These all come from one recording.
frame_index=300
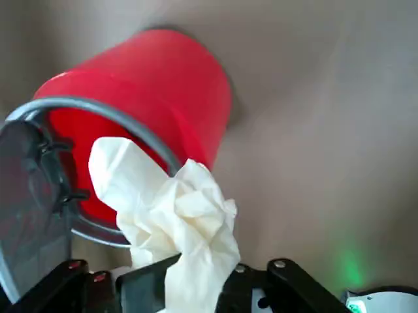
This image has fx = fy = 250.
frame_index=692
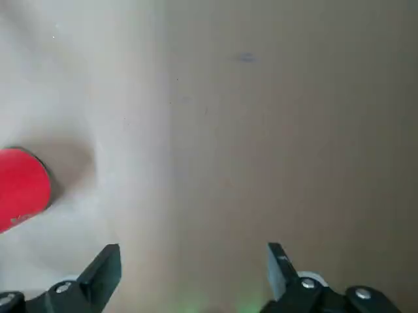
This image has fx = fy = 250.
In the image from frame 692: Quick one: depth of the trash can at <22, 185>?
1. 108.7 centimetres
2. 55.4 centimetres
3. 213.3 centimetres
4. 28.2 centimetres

2

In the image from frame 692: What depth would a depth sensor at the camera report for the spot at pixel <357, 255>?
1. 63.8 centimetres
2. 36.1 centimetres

1

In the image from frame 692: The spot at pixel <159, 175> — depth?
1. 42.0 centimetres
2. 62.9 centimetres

2

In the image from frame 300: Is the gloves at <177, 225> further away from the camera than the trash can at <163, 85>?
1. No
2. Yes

1

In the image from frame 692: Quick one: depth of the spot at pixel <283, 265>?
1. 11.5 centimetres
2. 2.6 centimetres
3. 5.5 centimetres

1

